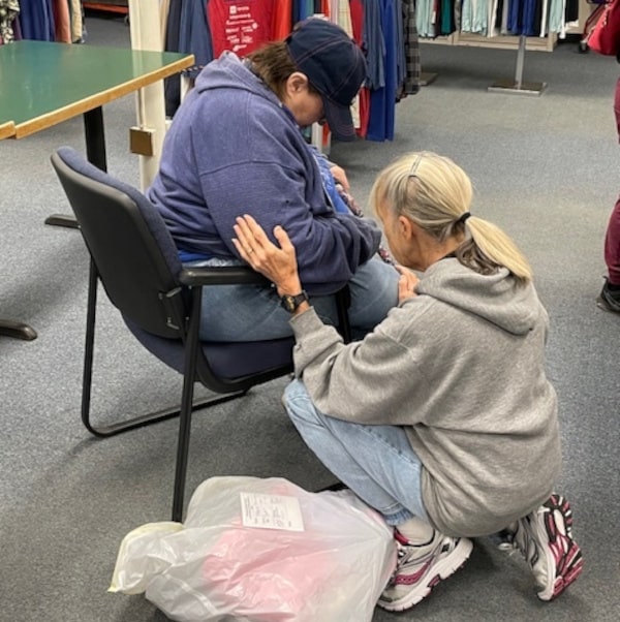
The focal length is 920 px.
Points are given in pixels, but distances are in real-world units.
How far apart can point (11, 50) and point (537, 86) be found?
3806 millimetres

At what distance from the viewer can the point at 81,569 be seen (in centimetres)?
183

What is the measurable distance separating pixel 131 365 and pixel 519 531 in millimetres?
1236

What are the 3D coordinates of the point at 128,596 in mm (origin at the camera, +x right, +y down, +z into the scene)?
(-345, 544, 1756)

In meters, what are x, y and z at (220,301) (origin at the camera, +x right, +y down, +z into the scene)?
(-0.18, -0.02, 1.82)

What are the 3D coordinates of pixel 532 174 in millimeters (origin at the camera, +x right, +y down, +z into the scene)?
(1052, -647, 4355)

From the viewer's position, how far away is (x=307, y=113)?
1.85m

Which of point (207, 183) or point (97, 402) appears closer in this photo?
point (207, 183)

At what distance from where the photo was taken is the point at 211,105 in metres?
1.71

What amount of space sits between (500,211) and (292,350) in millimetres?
2235

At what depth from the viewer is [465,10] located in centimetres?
575

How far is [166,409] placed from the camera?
237cm

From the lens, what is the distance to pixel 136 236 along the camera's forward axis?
1624 millimetres

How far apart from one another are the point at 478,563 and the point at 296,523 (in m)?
0.44

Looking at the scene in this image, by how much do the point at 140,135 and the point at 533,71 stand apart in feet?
12.8

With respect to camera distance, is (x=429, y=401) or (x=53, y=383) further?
(x=53, y=383)

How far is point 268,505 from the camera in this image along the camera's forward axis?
67.0 inches

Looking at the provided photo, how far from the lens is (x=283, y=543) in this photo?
1.62 metres

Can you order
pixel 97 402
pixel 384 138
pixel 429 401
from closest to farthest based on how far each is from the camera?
pixel 429 401, pixel 97 402, pixel 384 138

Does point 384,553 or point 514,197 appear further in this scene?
point 514,197

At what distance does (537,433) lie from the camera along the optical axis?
162cm

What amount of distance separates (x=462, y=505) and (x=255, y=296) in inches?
22.4

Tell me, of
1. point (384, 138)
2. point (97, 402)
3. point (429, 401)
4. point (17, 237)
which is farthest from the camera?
point (384, 138)
